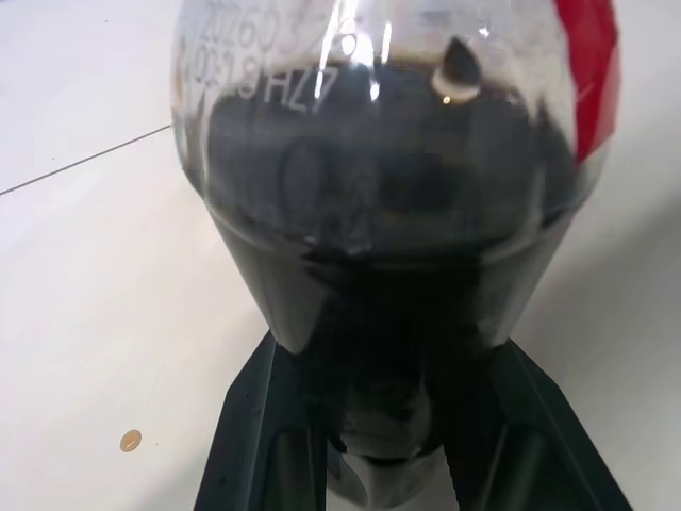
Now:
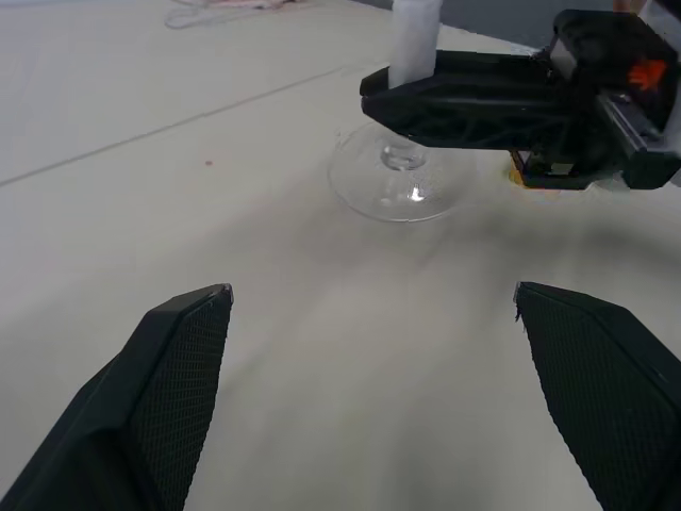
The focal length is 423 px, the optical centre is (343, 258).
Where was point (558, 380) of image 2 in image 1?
on the gripper
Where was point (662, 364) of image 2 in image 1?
on the gripper
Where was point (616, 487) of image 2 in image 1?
on the gripper
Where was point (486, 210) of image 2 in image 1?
out of view
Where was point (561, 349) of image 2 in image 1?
on the gripper
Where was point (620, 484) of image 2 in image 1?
on the gripper
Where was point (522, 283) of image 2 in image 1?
on the gripper
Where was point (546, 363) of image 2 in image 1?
on the gripper
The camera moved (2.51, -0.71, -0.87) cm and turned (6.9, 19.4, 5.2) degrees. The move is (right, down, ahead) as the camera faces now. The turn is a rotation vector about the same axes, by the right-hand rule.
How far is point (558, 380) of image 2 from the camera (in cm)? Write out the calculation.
Match in image 1: it moves with the camera, so can't triangulate
Depth ~ 8.4 cm
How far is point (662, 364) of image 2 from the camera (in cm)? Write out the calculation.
Match in image 1: it moves with the camera, so can't triangulate
Depth ~ 6.3 cm
